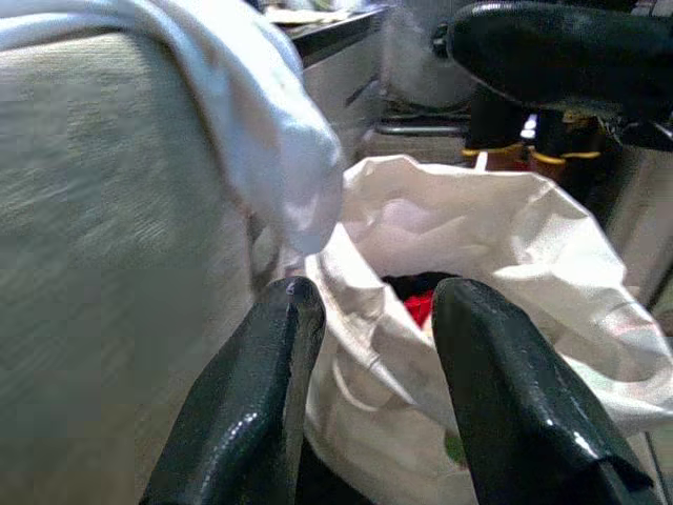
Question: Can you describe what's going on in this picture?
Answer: Two dark gripper fingers reach toward a white fabric bag or basket that has some red and black material inside. To the left, a pale cloth is draped over a grey surface. Someone's dark footwear with yellow trim seems to be visible in the background.

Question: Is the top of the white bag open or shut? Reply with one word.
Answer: Open

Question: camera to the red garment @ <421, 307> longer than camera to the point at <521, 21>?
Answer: yes

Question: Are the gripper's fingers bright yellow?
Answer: No, they are black.

